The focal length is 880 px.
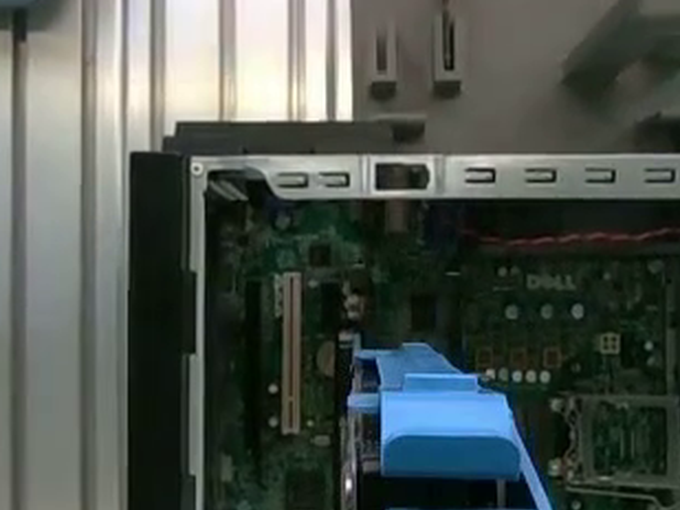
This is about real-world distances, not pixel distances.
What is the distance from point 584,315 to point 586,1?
0.579 feet

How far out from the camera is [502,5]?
1.602ft

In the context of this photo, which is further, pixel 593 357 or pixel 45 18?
pixel 45 18

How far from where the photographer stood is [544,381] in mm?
462

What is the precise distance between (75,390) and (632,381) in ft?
1.014

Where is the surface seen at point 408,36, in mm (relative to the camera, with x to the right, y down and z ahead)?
(39, -122, 489)

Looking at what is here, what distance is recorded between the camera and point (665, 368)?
464 millimetres

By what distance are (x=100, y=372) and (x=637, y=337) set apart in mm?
299

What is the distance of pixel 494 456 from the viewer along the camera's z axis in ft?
0.367

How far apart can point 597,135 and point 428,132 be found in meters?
0.095

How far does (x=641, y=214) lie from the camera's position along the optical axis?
32.9 centimetres

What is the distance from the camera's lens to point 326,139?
347 millimetres

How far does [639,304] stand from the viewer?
0.469 meters

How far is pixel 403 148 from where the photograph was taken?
0.477m

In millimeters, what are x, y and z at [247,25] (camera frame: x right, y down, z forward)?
(-52, -132, 504)

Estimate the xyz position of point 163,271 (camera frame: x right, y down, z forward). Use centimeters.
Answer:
(-6.4, 0.6, 32.2)

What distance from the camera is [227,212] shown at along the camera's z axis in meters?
0.478

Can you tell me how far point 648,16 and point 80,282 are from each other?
33.1cm

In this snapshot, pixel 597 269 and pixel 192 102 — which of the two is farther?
pixel 192 102

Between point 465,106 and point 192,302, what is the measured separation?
22.7 centimetres
